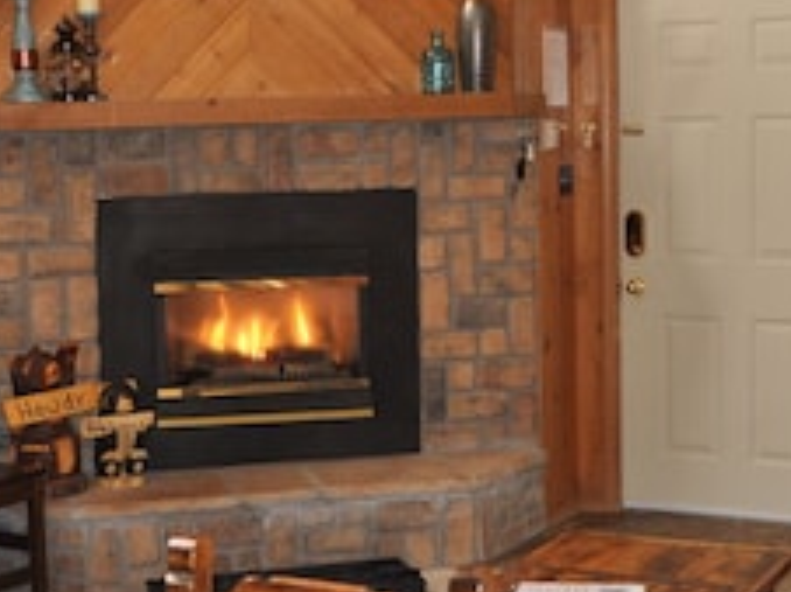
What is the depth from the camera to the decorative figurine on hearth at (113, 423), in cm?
573.4
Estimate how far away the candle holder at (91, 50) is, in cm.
566.0
